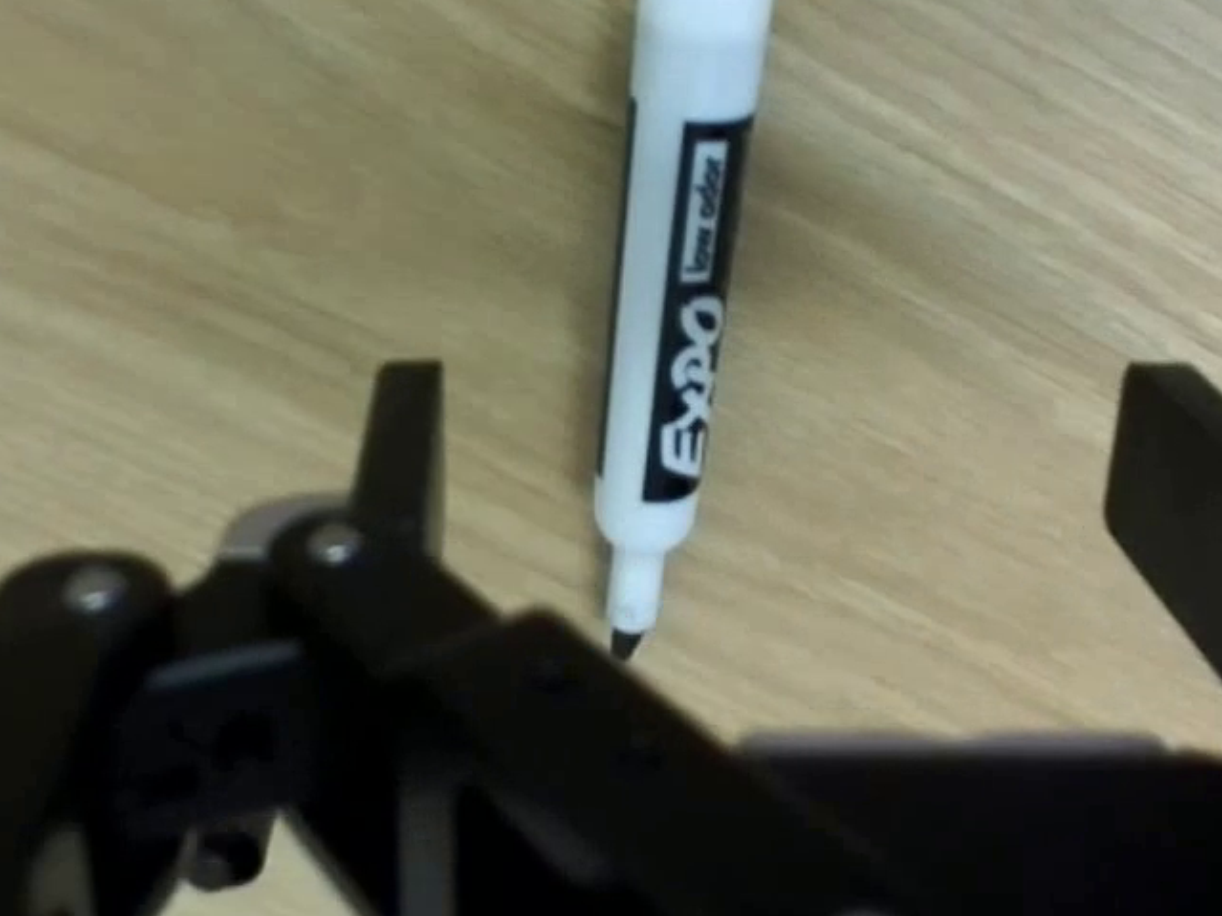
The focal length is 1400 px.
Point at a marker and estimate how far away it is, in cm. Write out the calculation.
Location: (670, 303)
Opposite edges: (612, 303), (723, 314)
Size in pixels = √((723 − 612)² + (314 − 303)²) = 112 px
Physical size ≈ 1.7 cm
Distance = focal length × physical size ÷ size in pixels = 1400 × 1.7 ÷ 112 = 21.2 cm
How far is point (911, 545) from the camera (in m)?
0.24
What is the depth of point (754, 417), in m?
0.23
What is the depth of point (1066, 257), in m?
0.21
